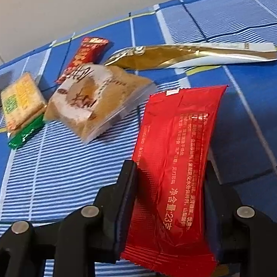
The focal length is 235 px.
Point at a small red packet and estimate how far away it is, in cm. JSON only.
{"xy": [84, 56], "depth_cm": 24.3}
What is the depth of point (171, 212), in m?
0.096
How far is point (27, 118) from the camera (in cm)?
19.6
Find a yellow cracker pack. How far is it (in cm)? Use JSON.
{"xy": [20, 101], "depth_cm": 21.3}
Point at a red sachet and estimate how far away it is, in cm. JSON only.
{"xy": [175, 163], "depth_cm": 10.8}
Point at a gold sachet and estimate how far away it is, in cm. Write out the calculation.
Location: (195, 56)
Endpoints: (191, 43), (192, 67)
Apparent size = √((192 − 191)² + (67 − 43)²) = 24 px
Actual size ≈ 2.2 cm
Depth = focal length × actual size / apparent size = 235 × 2.2 / 24 = 21.5 cm
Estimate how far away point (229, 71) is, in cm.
19.7
